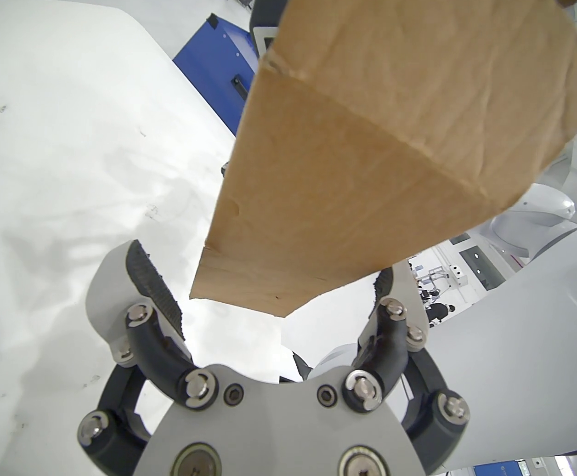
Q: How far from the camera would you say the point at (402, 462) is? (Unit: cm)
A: 4.6 cm
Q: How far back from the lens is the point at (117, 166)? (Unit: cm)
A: 25.6 cm
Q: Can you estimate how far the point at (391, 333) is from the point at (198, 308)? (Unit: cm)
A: 24.4 cm
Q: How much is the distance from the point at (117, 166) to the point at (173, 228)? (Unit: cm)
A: 10.0 cm
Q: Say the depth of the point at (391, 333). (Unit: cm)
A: 7.7 cm
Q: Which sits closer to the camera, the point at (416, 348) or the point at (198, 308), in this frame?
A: the point at (416, 348)
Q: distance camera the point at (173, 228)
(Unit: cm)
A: 28.9 cm
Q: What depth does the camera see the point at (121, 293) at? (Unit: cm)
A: 7.1 cm
